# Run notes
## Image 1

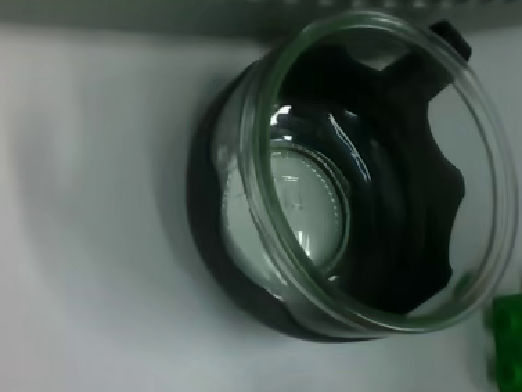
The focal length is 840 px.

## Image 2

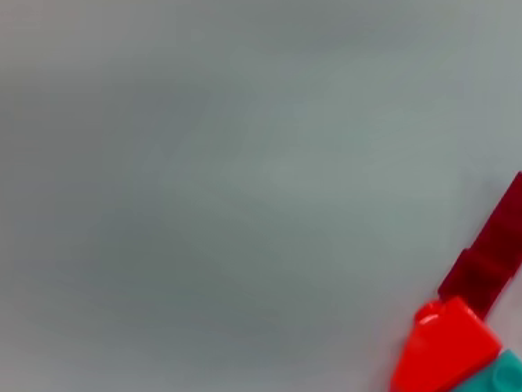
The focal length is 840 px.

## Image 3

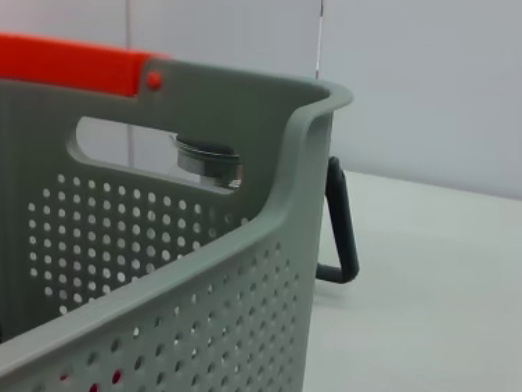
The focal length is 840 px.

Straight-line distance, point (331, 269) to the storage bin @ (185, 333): 35.1 cm.
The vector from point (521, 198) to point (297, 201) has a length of 63.9 cm.
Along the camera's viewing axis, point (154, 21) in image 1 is 20.1 cm out.
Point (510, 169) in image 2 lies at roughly 27.2 cm from the camera.
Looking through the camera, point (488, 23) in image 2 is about 30.7 cm away.
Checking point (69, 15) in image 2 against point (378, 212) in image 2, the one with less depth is point (378, 212) in image 2.
